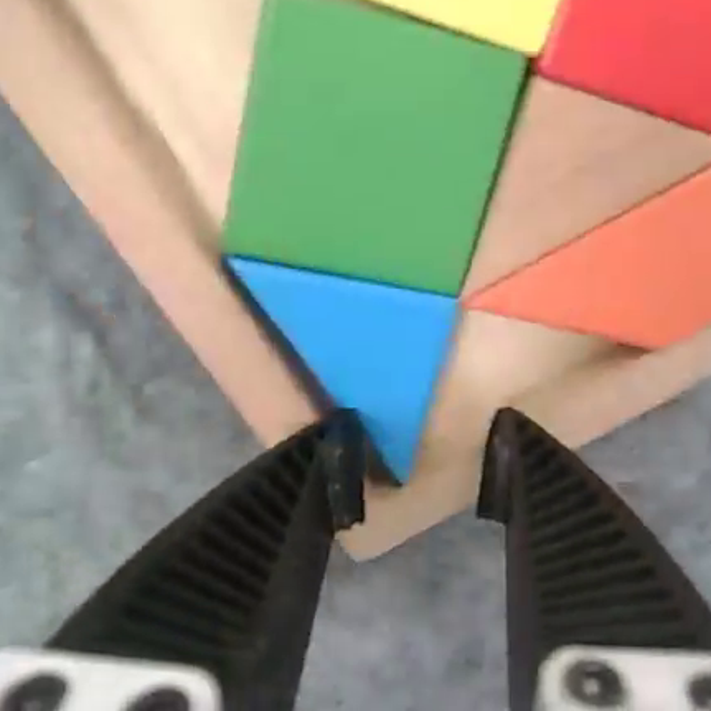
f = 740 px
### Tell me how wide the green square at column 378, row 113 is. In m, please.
Around 0.04 m

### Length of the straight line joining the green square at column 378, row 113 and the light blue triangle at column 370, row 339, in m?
Around 0.04 m

